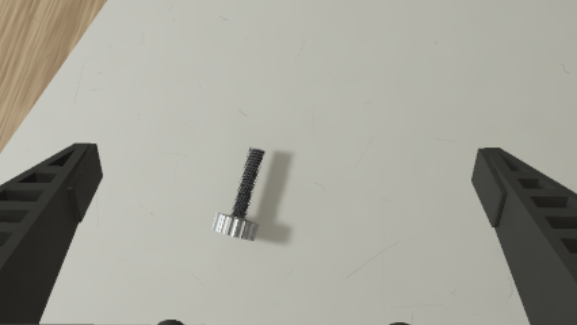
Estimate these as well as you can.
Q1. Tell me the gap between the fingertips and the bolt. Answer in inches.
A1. 3.7

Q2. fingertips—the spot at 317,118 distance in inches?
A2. 4.0

